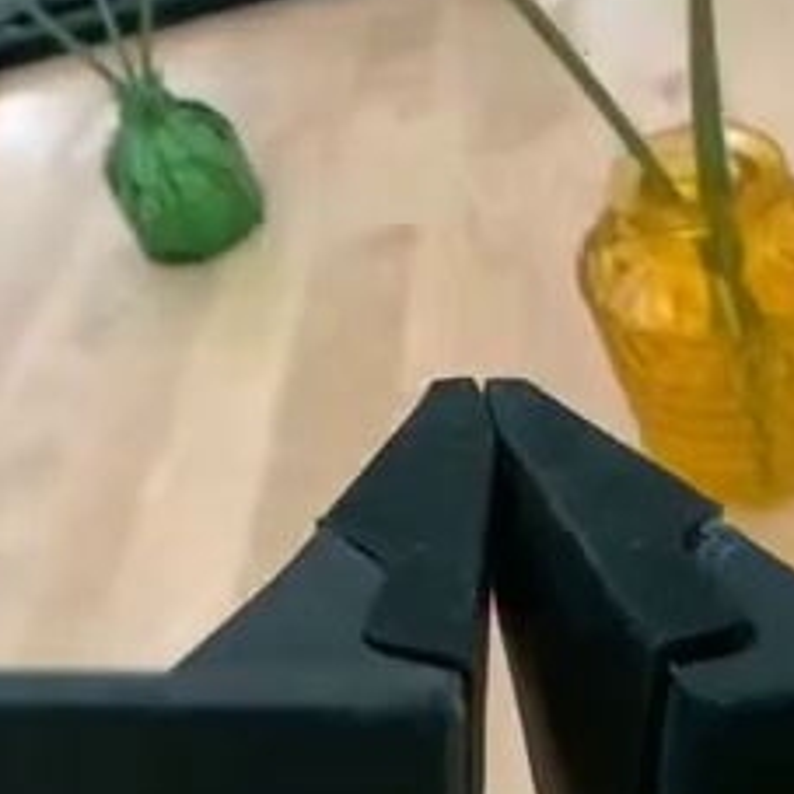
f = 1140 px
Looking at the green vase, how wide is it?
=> 6.4cm
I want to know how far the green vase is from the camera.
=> 52.4cm
